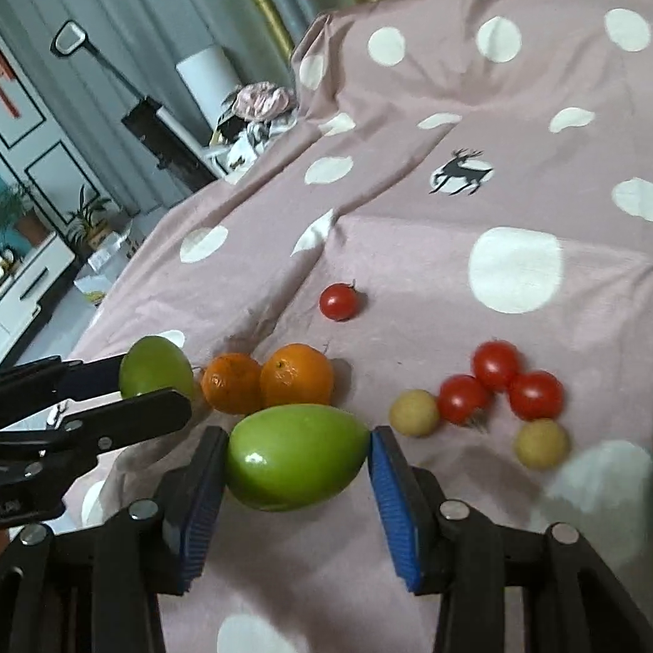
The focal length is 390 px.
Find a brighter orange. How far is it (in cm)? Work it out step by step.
Position in the image: (298, 373)
Opposite edges: (261, 375), (333, 373)
Apparent span = √((333 − 261)² + (375 − 373)²) = 72 px
Actual span ≈ 4.5 cm
Distance from the camera = focal length × actual span ÷ apparent span = 390 × 4.5 ÷ 72 = 24.4 cm
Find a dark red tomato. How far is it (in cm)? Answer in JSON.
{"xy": [534, 393], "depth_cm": 16.7}
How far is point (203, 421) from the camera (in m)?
0.271
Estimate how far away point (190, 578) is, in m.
0.069
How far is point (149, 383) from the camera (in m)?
0.157
